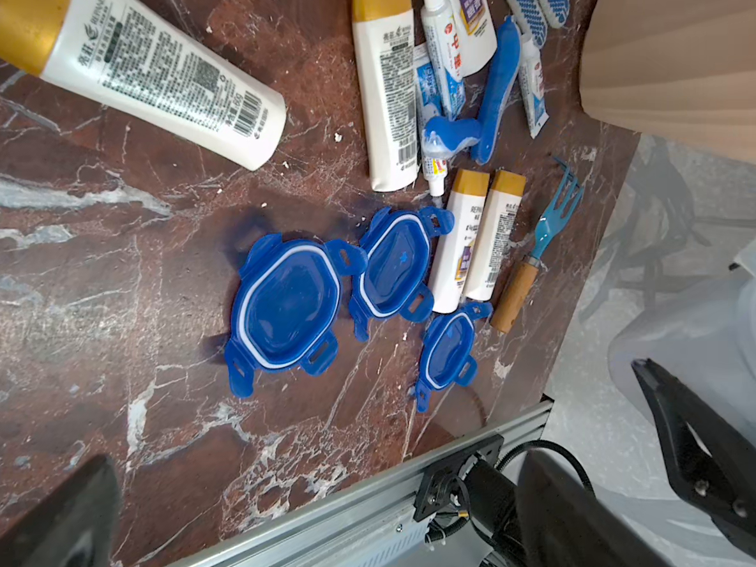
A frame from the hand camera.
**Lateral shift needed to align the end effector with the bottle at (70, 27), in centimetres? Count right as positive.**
-8.6

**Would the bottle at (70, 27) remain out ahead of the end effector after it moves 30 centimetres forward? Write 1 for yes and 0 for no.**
0

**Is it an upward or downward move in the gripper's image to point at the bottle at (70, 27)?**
up

